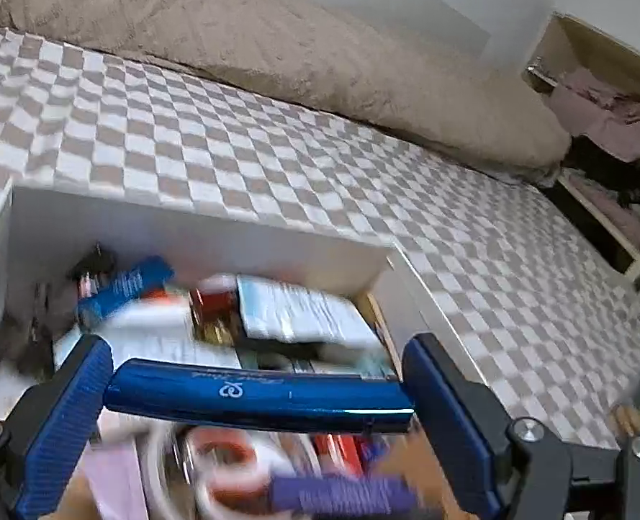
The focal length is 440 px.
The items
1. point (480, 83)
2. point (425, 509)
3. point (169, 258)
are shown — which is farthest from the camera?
point (480, 83)

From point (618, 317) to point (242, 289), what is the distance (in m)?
0.999

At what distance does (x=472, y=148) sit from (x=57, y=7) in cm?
101.2

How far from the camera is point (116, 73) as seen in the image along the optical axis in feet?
2.061

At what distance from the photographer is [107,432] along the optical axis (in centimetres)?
17.6

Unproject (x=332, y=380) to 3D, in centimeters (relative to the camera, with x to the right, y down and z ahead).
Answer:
(0.4, 3.1, 11.1)

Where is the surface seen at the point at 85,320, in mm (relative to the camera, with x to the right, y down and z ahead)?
(-133, 37, 227)

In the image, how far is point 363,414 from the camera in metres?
0.105

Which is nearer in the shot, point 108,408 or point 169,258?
point 108,408

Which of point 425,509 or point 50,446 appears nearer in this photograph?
point 50,446

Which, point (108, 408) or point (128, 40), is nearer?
point (108, 408)

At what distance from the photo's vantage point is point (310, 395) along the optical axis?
107mm

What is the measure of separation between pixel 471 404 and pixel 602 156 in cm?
155.7

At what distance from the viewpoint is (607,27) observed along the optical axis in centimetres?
113.6

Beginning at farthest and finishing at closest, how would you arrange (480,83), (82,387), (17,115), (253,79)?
(480,83)
(253,79)
(17,115)
(82,387)

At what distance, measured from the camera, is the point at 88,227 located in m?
0.258

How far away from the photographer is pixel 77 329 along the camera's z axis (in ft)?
0.721

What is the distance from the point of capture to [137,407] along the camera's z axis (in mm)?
102

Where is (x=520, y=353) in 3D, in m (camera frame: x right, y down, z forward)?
(0.289, 0.135, 0.578)

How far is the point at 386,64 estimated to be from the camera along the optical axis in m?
0.930

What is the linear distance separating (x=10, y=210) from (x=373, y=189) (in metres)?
0.607

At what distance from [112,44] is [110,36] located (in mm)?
16

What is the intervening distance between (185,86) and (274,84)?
0.194 meters
